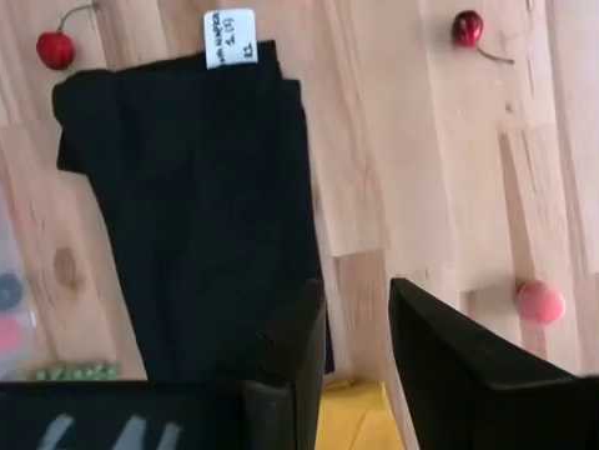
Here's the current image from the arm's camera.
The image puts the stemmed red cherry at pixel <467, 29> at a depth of twenty-six centimetres.
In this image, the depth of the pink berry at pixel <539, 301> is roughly twenty-seven centimetres.
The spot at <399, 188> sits twenty-nine centimetres from the camera.
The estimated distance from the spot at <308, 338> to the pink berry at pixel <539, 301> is twenty-six centimetres.
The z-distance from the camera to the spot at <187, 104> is twenty-eight centimetres.
